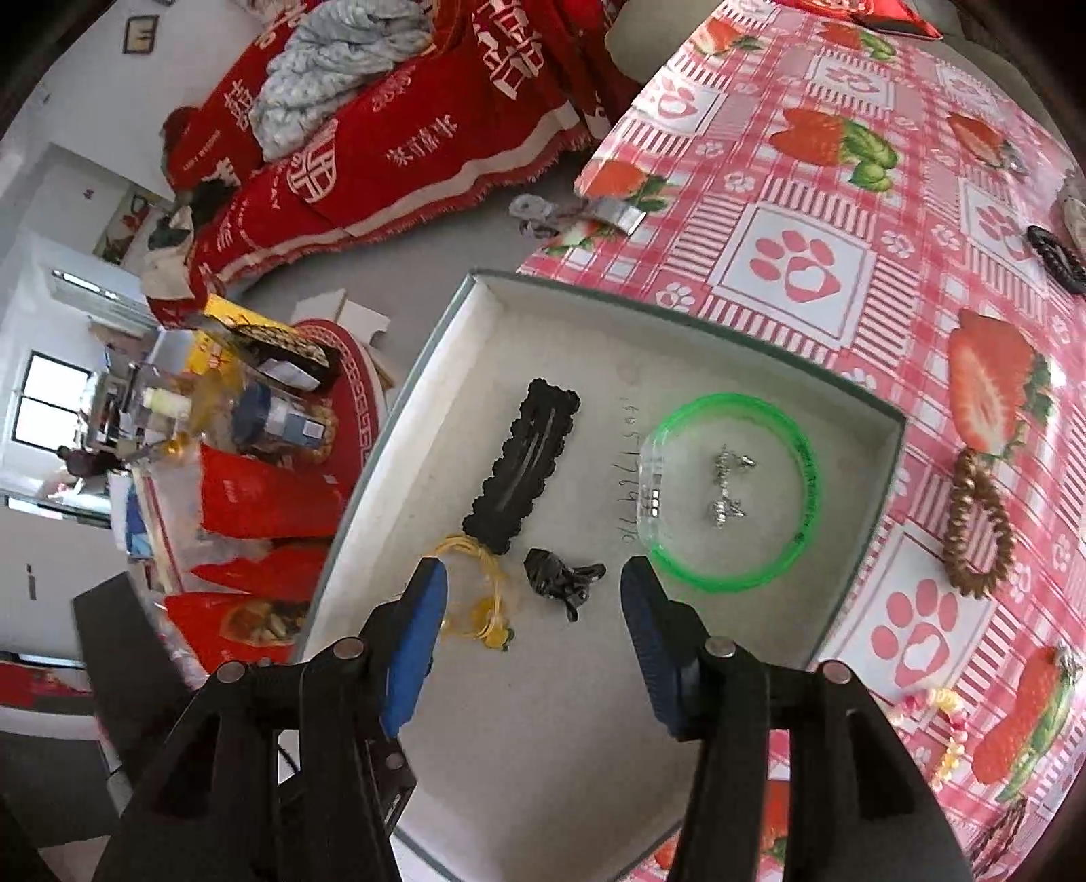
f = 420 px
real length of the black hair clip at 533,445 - 7.9 cm.
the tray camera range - 16.0 cm.
